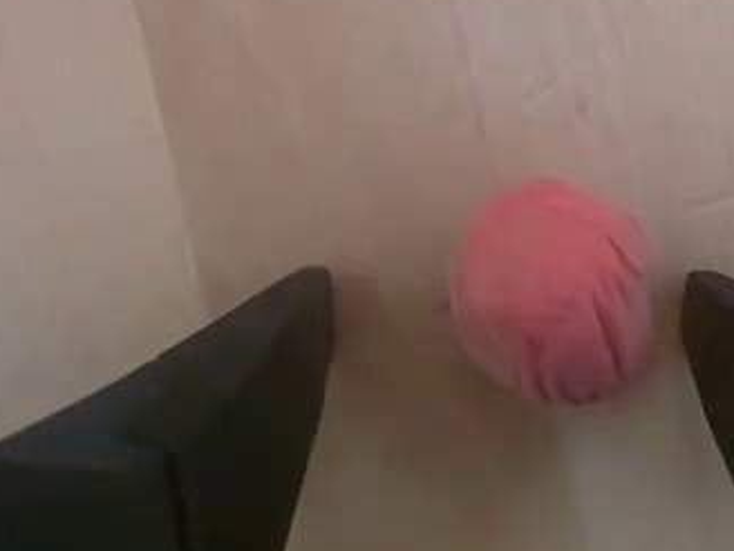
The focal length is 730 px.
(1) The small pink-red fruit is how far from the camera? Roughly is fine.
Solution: 10 centimetres.
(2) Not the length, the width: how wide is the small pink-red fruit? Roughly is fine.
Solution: 3 centimetres.
